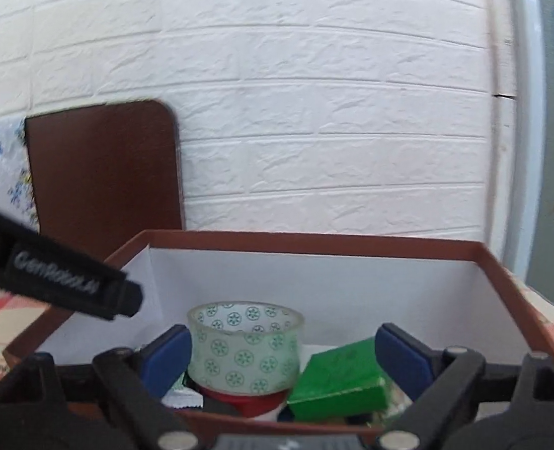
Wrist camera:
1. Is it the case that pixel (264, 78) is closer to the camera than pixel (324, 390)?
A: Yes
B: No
B
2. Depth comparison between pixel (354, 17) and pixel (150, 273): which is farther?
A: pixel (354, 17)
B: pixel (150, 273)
A
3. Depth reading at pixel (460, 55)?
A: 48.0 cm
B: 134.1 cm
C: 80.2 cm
A
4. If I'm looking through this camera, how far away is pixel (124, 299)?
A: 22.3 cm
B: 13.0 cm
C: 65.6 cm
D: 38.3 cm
B
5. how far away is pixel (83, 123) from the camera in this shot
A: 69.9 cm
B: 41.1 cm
B
